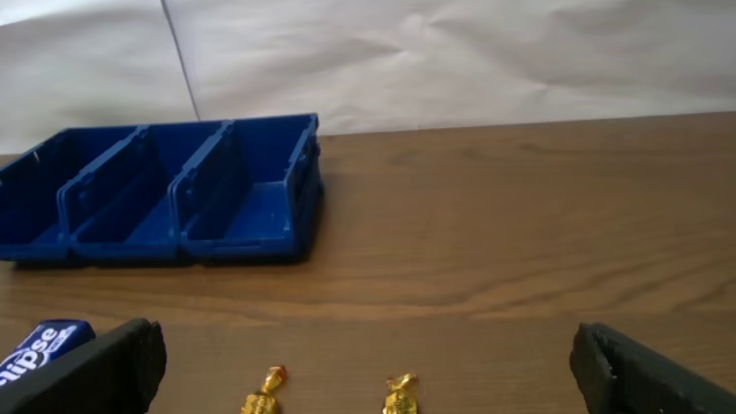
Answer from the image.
To bring the gold candy seen at x=256, y=406 within the gripper's grasp, should the gripper travel toward the camera image's left side? -> Yes
Suppose the image is mirrored across its horizontal midline. Is the blue three-compartment tray seen at x=196, y=190 then right or left of centre? -> Left
Compared with the right side of the image, does the left side show less or more of the blue three-compartment tray seen at x=196, y=190? -> More
Because of the gold candy seen at x=256, y=406, which side of the frame is the risky lane, left or right? -> Left
